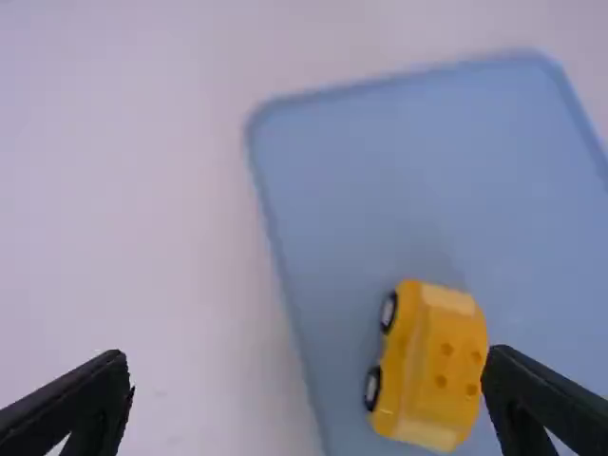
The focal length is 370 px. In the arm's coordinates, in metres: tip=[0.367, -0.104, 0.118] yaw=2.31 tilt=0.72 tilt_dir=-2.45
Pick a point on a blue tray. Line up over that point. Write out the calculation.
Blue tray: pixel (361, 171)
Where the gripper would land: (297, 346)
Offset right in the picture ≈ 0.047 m
Offset up in the picture ≈ 0.125 m
Picture right, in the arm's axes = (cos(yaw), sin(yaw)) = (cos(2.31), sin(2.31)) = (-0.674, 0.739)
Picture up, in the arm's axes = (-sin(yaw), cos(yaw)) = (-0.739, -0.674)
Move = offset right × picture right + offset up × picture up = 0.047 × (-0.674, 0.739) + 0.125 × (-0.739, -0.674) = (-0.124, -0.050) m
Target = tip + move = (0.367, -0.104) + (-0.124, -0.050) = (0.243, -0.154) m
Length of the move = √((-0.124)² + (-0.050)²) = 0.134 m
Lined up to begin with (within 0.02 m)? 0.134 ≥ 0.02, so no
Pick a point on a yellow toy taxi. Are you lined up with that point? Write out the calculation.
Yellow toy taxi: pixel (437, 365)
Where the gripper would land: (297, 346)
Offset right in the picture ≈ 0.072 m
Offset up in the picture ≈ -0.009 m
Picture right, in the arm's axes = (cos(yaw), sin(yaw)) = (cos(2.31), sin(2.31)) = (-0.674, 0.739)
Picture up, in the arm's axes = (-sin(yaw), cos(yaw)) = (-0.739, -0.674)
Move = offset right × picture right + offset up × picture up = 0.072 × (-0.674, 0.739) + (-0.009) × (-0.739, -0.674) = (-0.042, 0.059) m
Target = tip + move = (0.367, -0.104) + (-0.042, 0.059) = (0.325, -0.045) m
Length of the move = √((-0.042)² + 0.059²) = 0.072 m
Lined up (within 0.02 m)? 0.072 ≥ 0.02, so no
